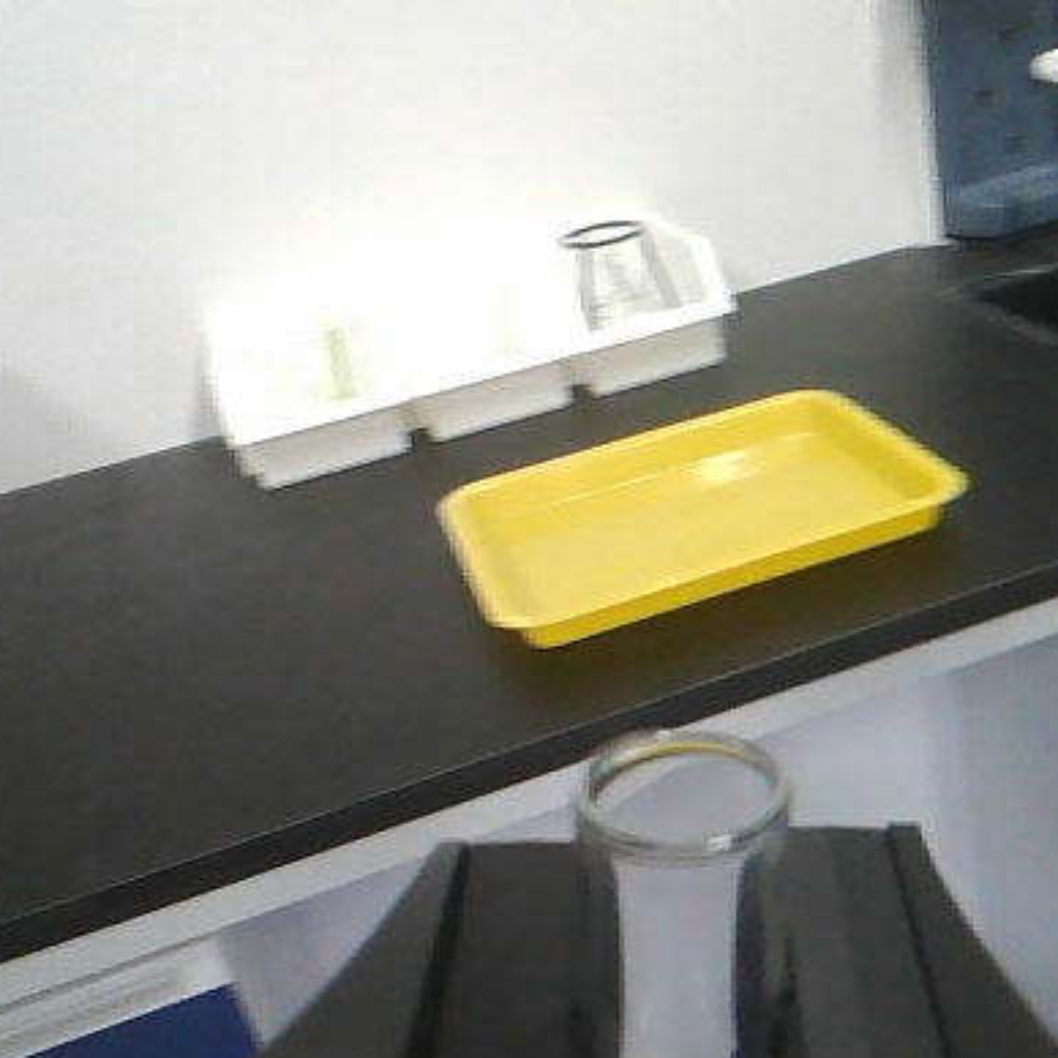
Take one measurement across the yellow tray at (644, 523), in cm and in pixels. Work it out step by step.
Real size ~ 33.2 cm
Opposite edges: (467, 579), (912, 439)
Size in pixels = sqrt((912 - 467)**2 + (579 - 439)**2) = 467 px
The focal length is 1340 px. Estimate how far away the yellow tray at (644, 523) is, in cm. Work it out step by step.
Depth = focal length * real size / size in pixels = 1340 * 33.2 / 467 = 95.3 cm
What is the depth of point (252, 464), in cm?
118.0
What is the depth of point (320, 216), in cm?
131.8
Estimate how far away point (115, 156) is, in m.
1.238
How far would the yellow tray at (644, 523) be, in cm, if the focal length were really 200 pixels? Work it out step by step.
Depth = focal length * real size / size in pixels = 200 * 33.2 / 467 = 14.2 cm
